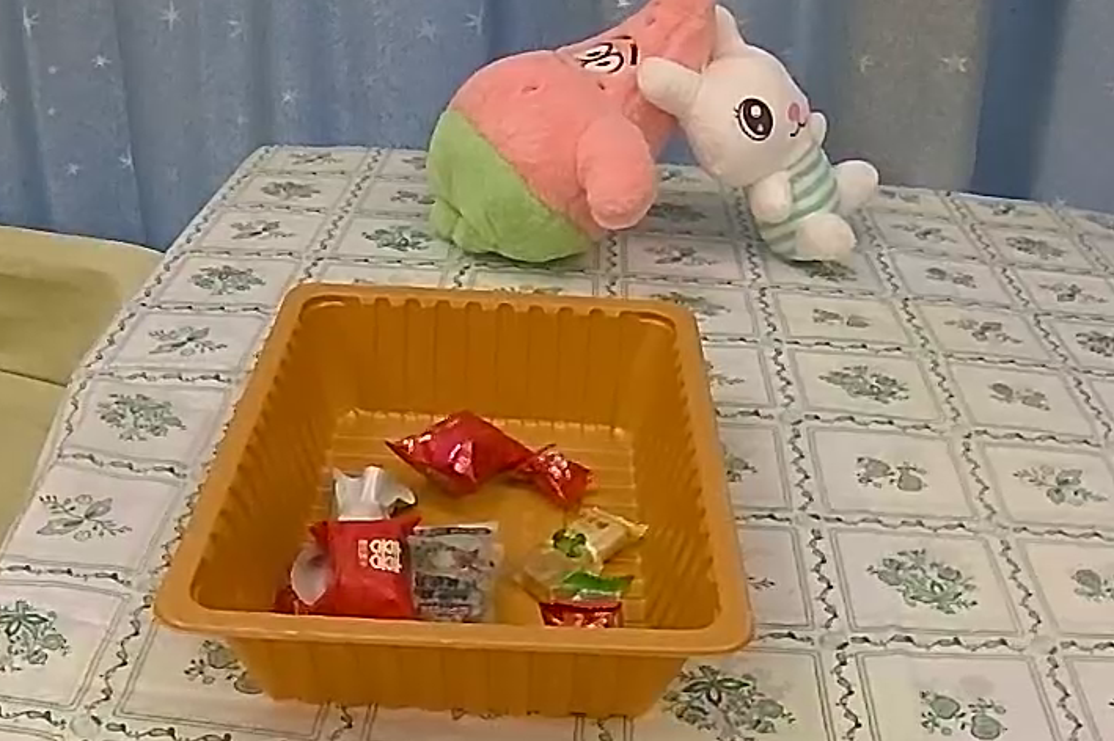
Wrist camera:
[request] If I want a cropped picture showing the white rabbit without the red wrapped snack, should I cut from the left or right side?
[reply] Left.
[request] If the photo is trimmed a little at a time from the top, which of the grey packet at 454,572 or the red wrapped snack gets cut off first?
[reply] The red wrapped snack.
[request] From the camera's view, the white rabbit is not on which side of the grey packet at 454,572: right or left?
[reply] Left.
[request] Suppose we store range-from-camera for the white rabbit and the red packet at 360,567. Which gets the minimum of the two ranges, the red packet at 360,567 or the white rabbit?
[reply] The red packet.
